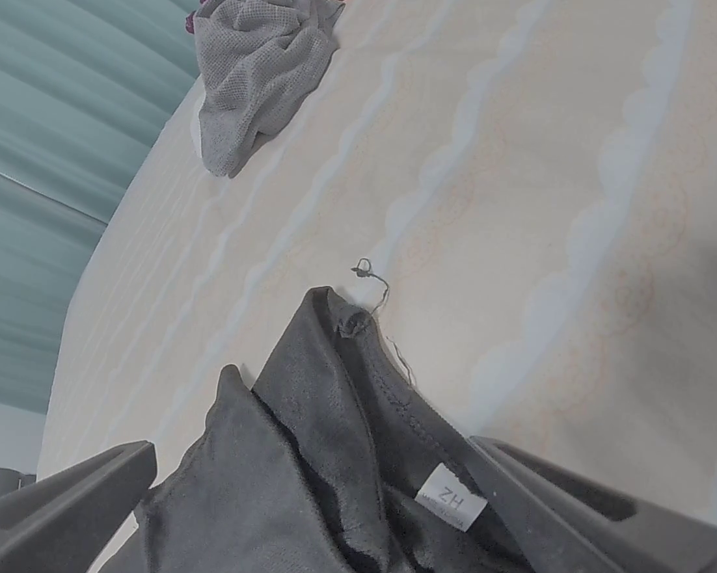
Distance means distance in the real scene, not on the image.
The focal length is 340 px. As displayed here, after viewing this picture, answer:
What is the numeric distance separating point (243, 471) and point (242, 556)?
0.040 meters

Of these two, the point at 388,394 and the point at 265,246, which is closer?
the point at 388,394

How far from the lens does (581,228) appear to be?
105mm

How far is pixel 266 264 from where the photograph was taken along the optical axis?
211mm

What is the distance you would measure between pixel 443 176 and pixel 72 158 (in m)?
1.634

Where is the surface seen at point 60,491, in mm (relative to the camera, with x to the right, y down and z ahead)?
(-59, 43, 45)

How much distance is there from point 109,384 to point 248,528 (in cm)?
34.6

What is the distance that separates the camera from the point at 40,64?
0.786 meters

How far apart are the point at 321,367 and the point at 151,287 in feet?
1.048

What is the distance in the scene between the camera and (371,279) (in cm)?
15.5

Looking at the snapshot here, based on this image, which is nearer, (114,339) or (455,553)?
(455,553)

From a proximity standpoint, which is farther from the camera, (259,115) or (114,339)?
(114,339)

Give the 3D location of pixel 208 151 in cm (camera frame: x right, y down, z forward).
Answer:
(-14.8, -13.7, 30.2)

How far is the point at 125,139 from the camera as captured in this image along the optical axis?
1162mm

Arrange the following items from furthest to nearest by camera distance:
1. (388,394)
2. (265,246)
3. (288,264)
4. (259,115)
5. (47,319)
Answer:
(47,319) → (259,115) → (265,246) → (288,264) → (388,394)

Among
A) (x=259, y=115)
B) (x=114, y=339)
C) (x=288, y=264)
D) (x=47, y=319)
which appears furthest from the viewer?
(x=47, y=319)

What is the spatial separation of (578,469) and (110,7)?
1684 mm

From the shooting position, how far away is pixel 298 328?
0.489 ft

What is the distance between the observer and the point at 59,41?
788 mm

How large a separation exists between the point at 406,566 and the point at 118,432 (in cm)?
33.2

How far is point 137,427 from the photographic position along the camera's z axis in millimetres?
253

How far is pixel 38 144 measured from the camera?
0.948m

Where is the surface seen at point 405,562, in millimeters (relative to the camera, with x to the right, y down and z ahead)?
(17, 83, 86)
